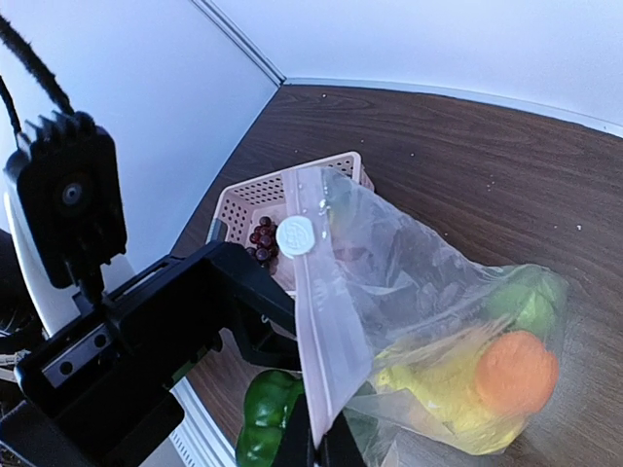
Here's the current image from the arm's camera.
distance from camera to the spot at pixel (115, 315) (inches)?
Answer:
~4.3 inches
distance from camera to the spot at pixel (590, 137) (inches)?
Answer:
~13.5 inches
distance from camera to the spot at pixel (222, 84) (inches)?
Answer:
~31.9 inches
